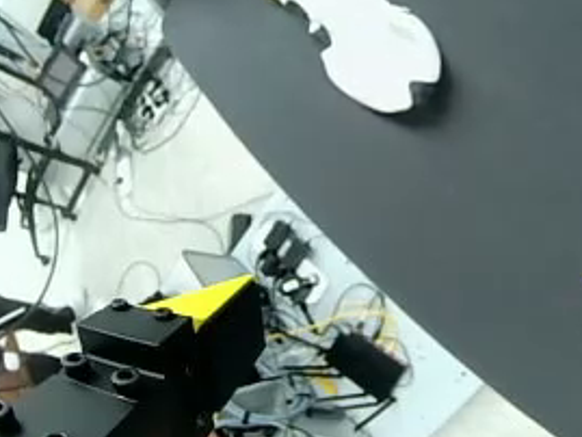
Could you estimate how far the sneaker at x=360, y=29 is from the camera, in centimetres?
41.3
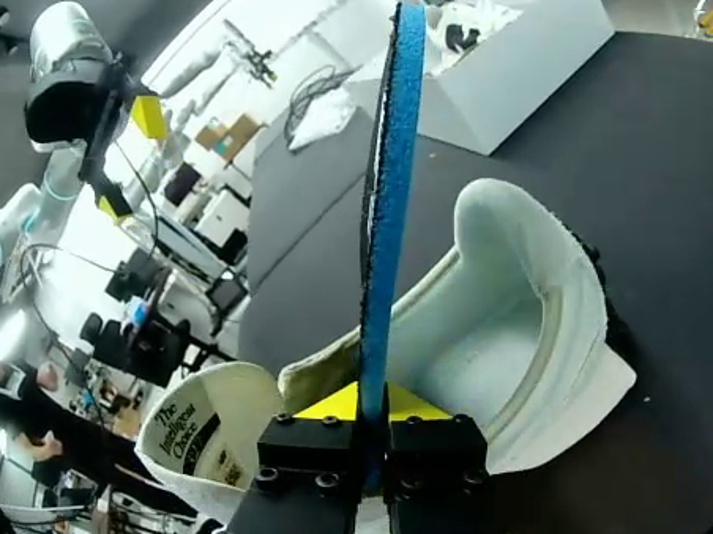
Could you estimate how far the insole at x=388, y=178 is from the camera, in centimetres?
7.1
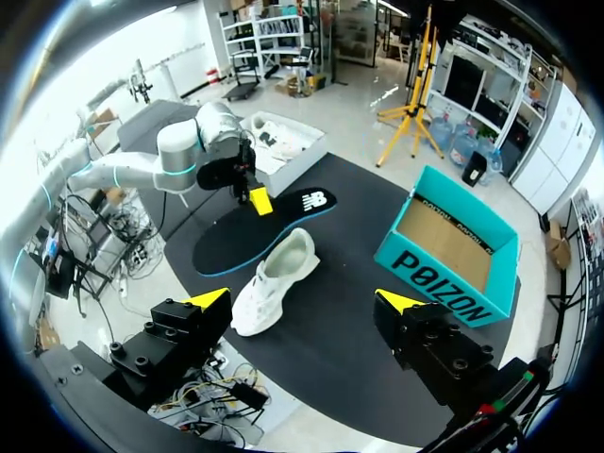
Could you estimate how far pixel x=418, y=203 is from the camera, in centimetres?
59.1
